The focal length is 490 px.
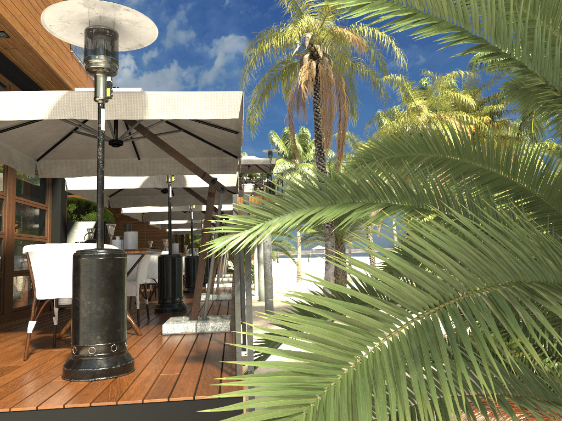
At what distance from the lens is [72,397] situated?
2.36m

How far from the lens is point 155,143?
4681 millimetres

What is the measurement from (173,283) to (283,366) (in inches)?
205

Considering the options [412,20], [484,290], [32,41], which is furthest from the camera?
[32,41]

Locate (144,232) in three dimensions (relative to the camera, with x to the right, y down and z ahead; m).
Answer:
(-5.65, 1.28, 20.17)

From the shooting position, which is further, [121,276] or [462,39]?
[121,276]

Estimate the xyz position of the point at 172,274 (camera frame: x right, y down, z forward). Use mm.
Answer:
(-1345, 916, 6039)

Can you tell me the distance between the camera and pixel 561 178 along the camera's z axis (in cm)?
289

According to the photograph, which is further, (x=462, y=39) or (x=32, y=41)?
(x=32, y=41)

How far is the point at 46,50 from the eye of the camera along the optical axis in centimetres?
566

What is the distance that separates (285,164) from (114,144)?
143ft

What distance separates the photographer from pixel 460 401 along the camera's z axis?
5.77 feet

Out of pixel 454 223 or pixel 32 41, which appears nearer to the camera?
pixel 454 223

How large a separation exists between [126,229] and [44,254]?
121 centimetres

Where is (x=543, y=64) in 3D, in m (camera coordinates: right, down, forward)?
(1.17, -0.61, 2.17)

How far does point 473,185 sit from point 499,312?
81.8 inches

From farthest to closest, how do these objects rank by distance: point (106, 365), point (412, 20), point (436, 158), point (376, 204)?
point (436, 158) > point (106, 365) > point (376, 204) > point (412, 20)

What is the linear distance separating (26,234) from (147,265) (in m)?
2.07

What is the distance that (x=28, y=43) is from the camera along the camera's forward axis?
5.16 metres

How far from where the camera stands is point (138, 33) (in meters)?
3.23

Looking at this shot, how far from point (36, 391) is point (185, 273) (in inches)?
276

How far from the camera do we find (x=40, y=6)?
254 inches

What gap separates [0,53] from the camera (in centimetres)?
531
